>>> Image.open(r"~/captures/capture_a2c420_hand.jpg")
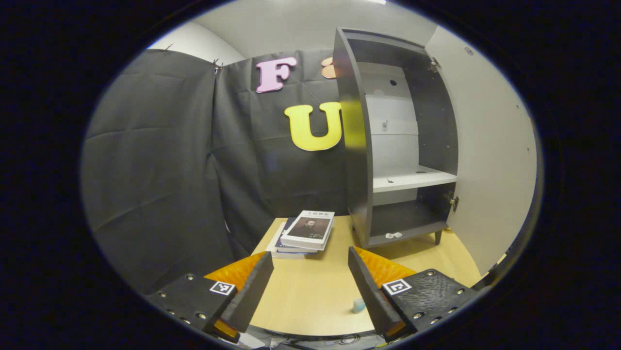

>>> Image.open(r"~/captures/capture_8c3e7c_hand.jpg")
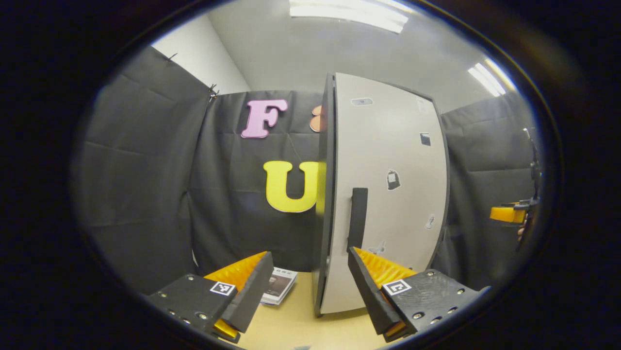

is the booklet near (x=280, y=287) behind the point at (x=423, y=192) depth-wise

Yes

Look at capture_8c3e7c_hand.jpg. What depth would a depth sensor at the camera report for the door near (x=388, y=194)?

348mm

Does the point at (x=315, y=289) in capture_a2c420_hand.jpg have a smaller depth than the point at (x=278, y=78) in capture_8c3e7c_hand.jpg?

Yes

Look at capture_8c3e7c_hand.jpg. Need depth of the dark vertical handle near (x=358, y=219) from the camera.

321mm

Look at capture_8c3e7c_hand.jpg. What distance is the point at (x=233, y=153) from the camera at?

874mm

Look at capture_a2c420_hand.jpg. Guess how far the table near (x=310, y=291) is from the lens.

383mm

